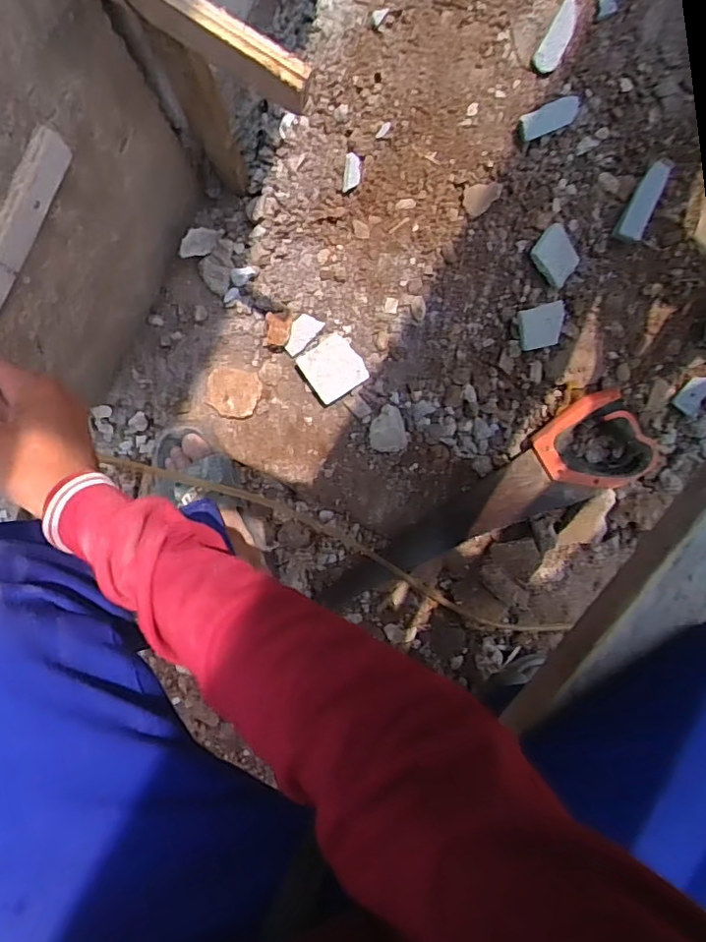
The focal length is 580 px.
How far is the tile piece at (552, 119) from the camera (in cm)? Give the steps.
Opposite edges: (518, 131), (580, 104)
True span ≈ 7.4 cm
Span in the image = sqrt((580 - 518)^2 + (131 - 104)^2) = 68 px
Distance = focal length * true span / span in the image = 580 * 7.4 / 68 = 63.1 cm
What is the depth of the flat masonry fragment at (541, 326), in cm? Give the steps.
Opposite edges: (541, 304), (541, 349)
True span ≈ 5.4 cm
Span in the image = 349 - 304 = 45 px
Distance = focal length * true span / span in the image = 580 * 5.4 / 45 = 69.6 cm
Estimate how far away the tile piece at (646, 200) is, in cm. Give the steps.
Opposite edges: (663, 159), (624, 240)
True span ≈ 10.3 cm
Span in the image = sqrt((663 - 624)^2 + (240 - 159)^2) = 90 px
Distance = focal length * true span / span in the image = 580 * 10.3 / 90 = 66.4 cm
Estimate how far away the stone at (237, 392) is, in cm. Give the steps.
Opposite edges: (205, 392), (262, 392)
True span ≈ 7.4 cm
Span in the image = 262 - 205 = 57 px
Distance = focal length * true span / span in the image = 580 * 7.4 / 57 = 75.3 cm
